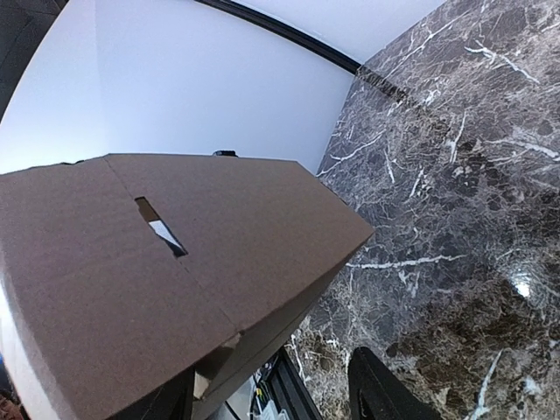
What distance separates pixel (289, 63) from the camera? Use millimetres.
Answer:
790 millimetres
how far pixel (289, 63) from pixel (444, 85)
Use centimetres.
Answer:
54.1 centimetres
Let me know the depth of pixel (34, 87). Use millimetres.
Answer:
633 millimetres
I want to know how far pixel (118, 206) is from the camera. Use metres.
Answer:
0.094 metres
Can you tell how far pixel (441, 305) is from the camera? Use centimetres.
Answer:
23.5 centimetres
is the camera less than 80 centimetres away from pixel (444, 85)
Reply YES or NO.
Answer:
YES
